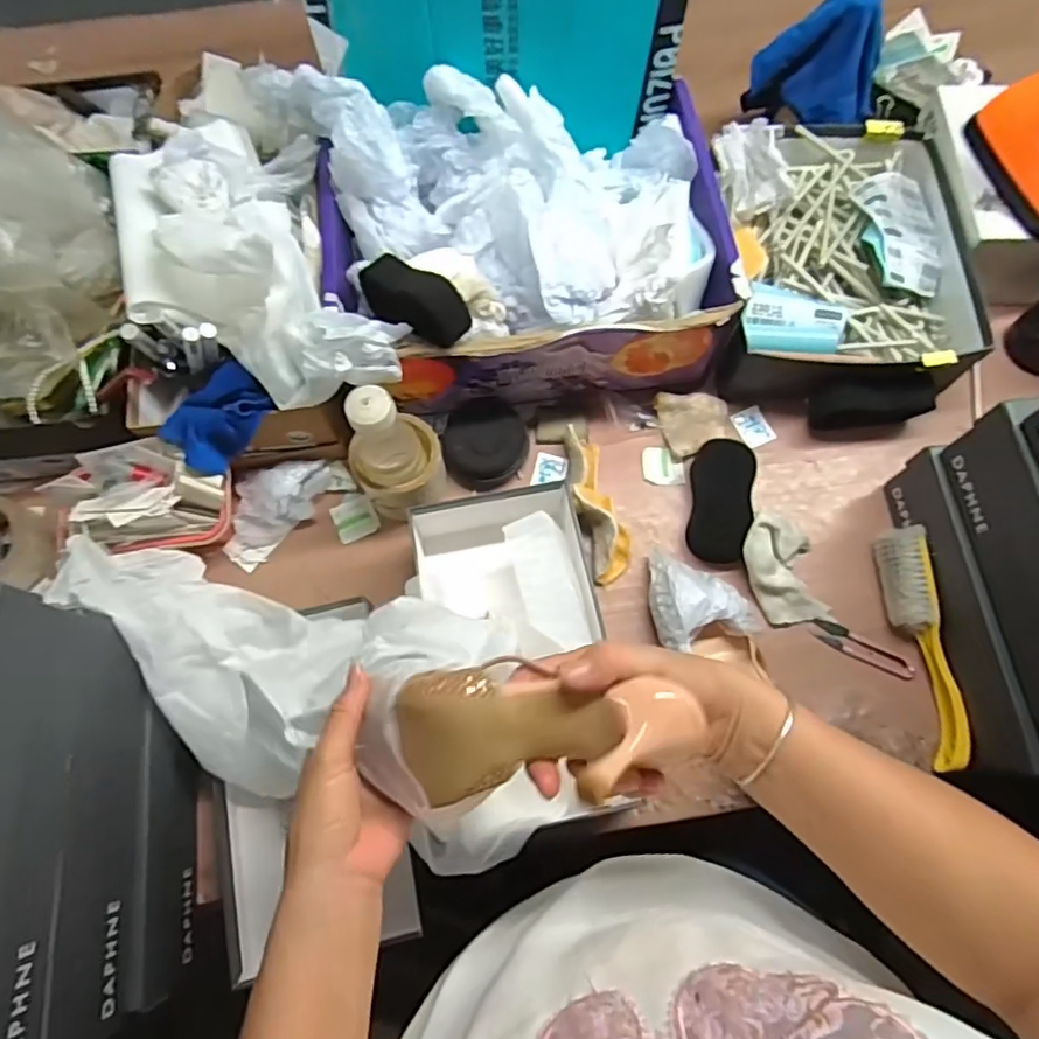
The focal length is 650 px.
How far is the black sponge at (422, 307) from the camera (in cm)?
61.0
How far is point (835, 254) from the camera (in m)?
0.686
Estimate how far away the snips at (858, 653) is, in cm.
65.5
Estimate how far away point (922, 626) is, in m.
0.617
